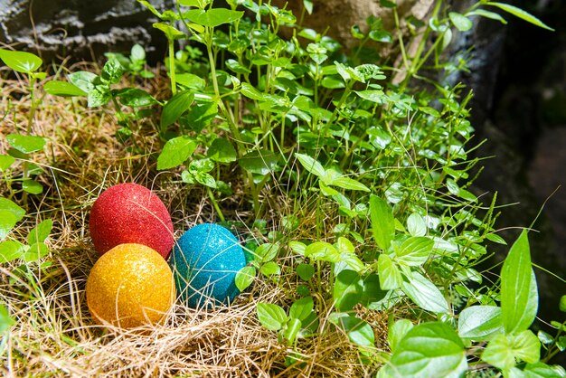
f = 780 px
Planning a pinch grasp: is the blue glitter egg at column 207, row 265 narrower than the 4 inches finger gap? yes
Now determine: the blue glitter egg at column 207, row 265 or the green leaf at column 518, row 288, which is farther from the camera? the blue glitter egg
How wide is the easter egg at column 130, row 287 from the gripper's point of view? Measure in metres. 0.045 metres
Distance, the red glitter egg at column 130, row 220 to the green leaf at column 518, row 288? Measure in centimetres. 21.7 centimetres
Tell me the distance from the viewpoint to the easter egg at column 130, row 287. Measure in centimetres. 42.0 centimetres
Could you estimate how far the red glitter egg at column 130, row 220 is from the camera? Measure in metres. 0.450 metres
